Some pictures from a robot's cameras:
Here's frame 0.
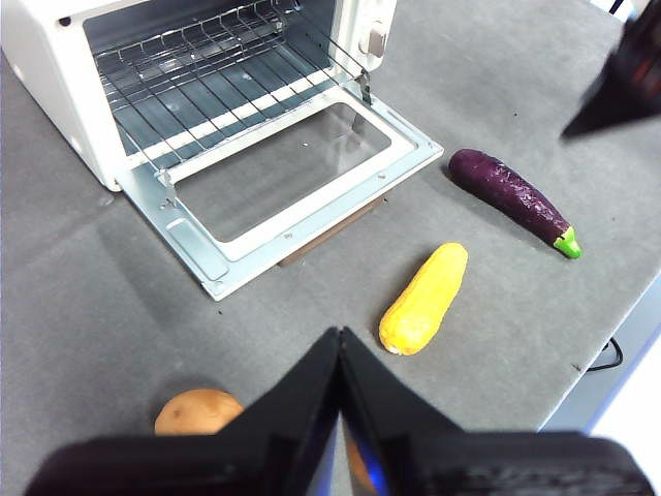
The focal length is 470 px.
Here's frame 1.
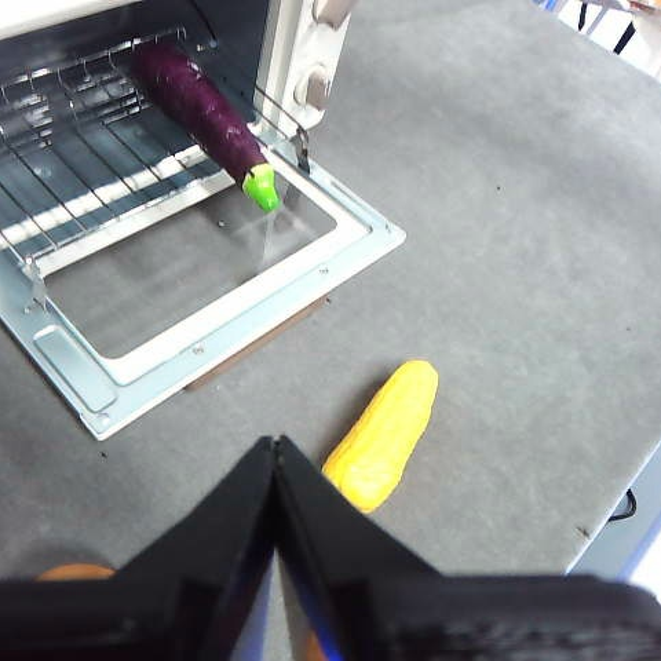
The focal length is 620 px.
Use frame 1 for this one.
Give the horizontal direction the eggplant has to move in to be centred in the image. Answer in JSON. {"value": "right"}
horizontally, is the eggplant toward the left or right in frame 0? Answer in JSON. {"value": "right"}
